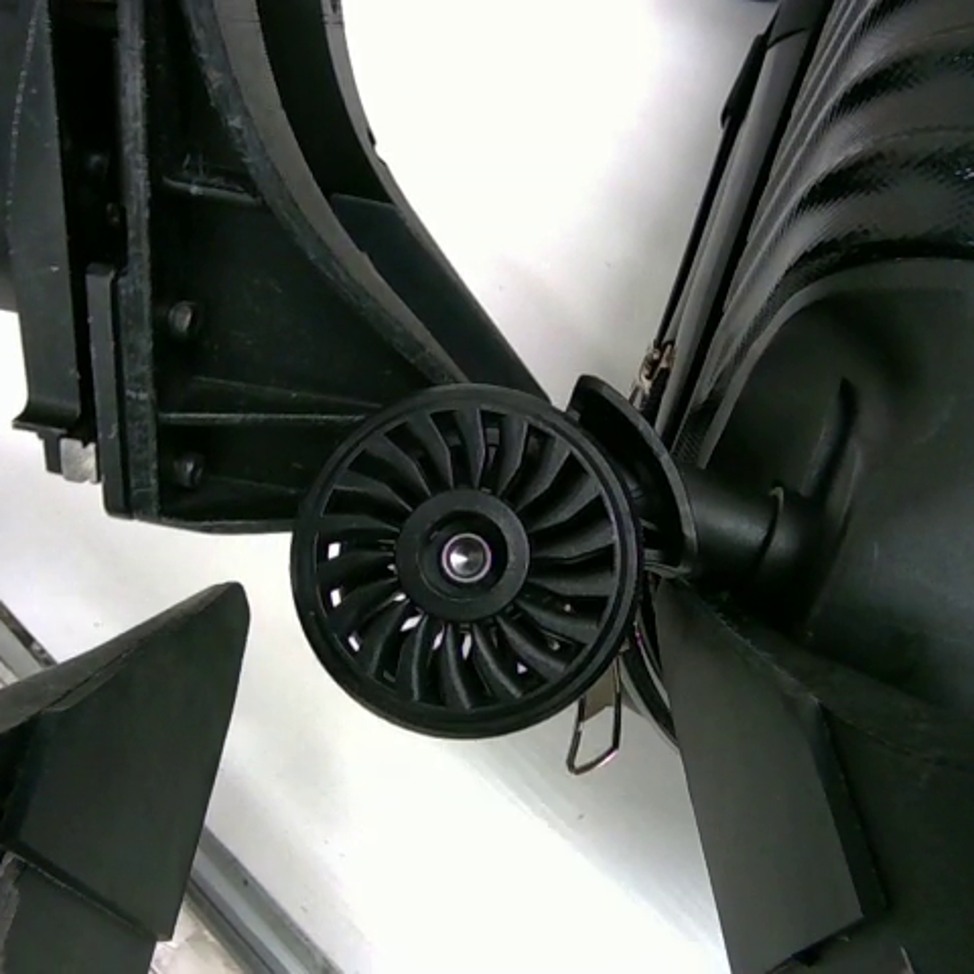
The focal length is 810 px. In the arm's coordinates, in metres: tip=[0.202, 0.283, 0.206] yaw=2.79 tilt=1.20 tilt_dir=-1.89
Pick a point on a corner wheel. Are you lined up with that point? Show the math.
Corner wheel: at (467, 559)
Where the gripper would land if it went straight down: (450, 596)
Error right in the image ≈ 0.006 m
Error up in the image ≈ 0.001 m
Image right, in the arm's axes = (cos(yaw), sin(yaw)) = (cos(2.79), sin(2.79)) = (-0.939, 0.344)
Image up, in the arm's axes = (-sin(yaw), cos(yaw)) = (-0.344, -0.939)
Move = error right * image right + error up * image up = 0.006 * (-0.939, 0.344) + 0.001 * (-0.344, -0.939) = (-0.006, 0.001) m
Target = tip + move = (0.202, 0.283) + (-0.006, 0.001) = (0.196, 0.284) m
Length of the move = sqrt((-0.006)^2 + 0.001^2) = 0.006 m
Lined up (within 0.02 m)? 0.006 < 0.02, so yes
